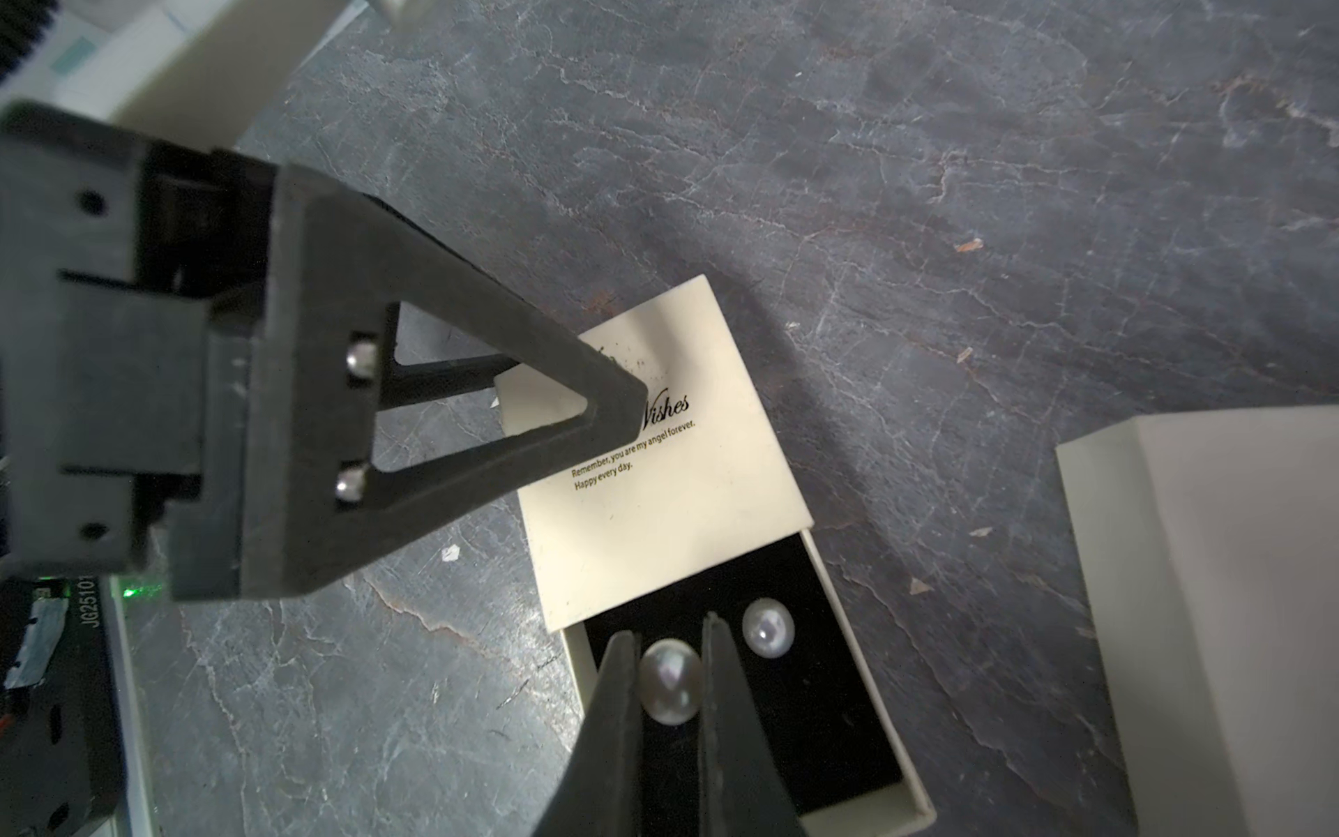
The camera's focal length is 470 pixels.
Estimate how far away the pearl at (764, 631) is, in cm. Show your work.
True size ≈ 1.4 cm
Edge pixels: (749, 647), (787, 609)
Apparent size = sqrt((787 - 749)^2 + (647 - 609)^2) = 54 px
Distance = focal length * true size / apparent size = 470 * 1.4 / 54 = 12.2 cm
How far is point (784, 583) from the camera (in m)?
0.127
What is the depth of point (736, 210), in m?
0.198
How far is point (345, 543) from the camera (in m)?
0.084
